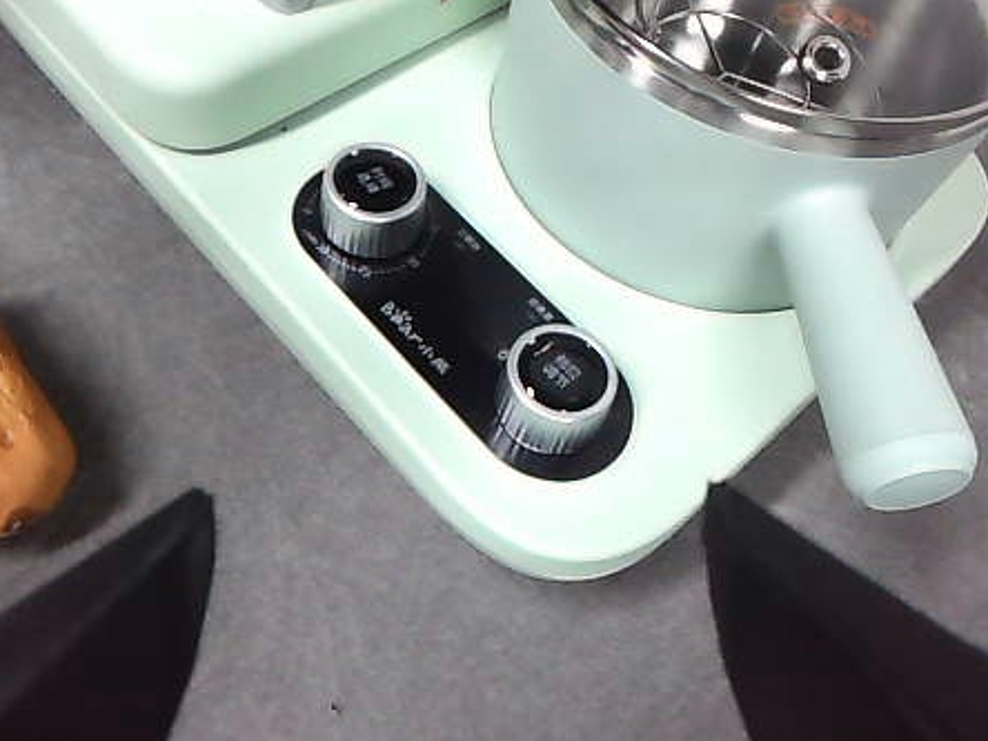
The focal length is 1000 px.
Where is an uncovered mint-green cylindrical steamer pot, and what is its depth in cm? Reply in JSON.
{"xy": [735, 99], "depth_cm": 26.2}
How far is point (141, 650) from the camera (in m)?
0.100
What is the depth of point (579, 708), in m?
0.309
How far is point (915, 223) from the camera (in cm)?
36.6
